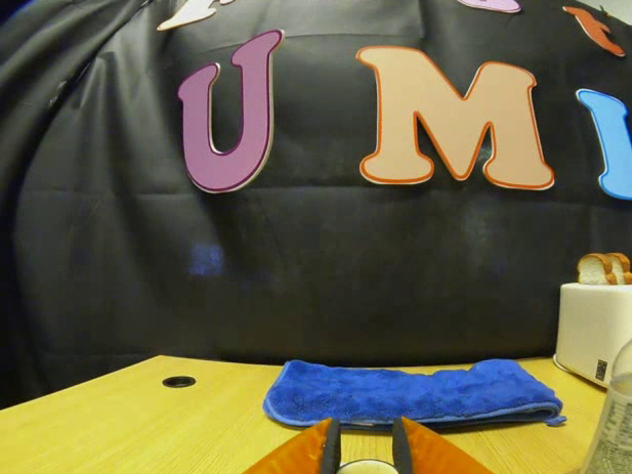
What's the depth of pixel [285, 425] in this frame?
Looks like 30.1 cm.
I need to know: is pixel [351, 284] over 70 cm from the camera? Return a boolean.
False
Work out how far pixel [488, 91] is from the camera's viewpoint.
Roughly 49.8 cm.
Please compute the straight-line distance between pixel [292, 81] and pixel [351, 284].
They're about 44.0 cm apart.
